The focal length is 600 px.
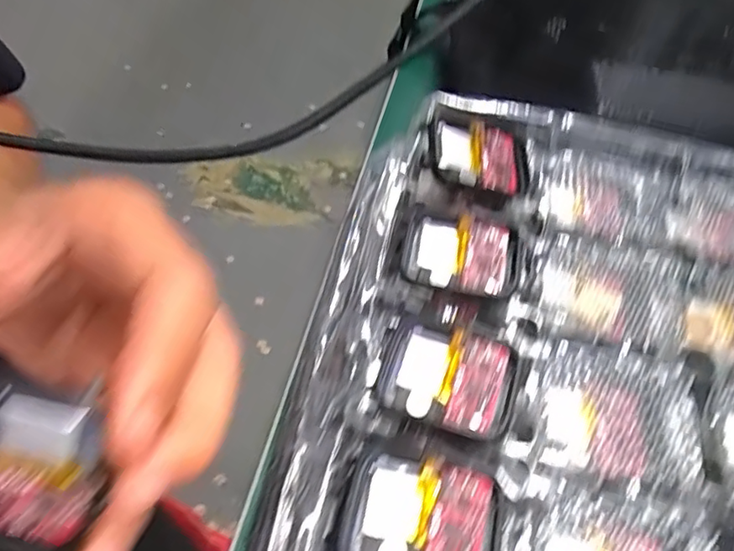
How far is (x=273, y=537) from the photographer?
0.185 m

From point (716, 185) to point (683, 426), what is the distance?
12.4 centimetres

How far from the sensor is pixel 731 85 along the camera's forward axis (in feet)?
1.214

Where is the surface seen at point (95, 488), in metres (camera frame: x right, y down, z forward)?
(-0.062, 0.049, 0.138)

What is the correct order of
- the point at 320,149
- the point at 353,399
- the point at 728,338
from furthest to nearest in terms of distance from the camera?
1. the point at 320,149
2. the point at 728,338
3. the point at 353,399

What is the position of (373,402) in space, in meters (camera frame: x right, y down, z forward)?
(0.002, 0.041, 0.192)

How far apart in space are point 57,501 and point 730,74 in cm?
40.4

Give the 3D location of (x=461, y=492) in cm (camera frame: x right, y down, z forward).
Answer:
(2.7, 6.2, 17.2)

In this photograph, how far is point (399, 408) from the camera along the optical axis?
0.190 m

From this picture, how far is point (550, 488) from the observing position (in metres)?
0.181

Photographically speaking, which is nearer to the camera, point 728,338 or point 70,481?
point 70,481

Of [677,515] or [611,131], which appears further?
[611,131]

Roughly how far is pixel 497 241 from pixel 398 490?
3.99 inches

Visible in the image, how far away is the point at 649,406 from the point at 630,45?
0.256 meters

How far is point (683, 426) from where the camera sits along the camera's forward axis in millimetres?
194

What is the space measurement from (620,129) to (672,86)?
160 millimetres

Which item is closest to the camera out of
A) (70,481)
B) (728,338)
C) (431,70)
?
(70,481)

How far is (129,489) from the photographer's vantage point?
137mm

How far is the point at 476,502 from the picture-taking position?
170 millimetres

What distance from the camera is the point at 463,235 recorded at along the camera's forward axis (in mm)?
231

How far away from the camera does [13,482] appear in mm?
138
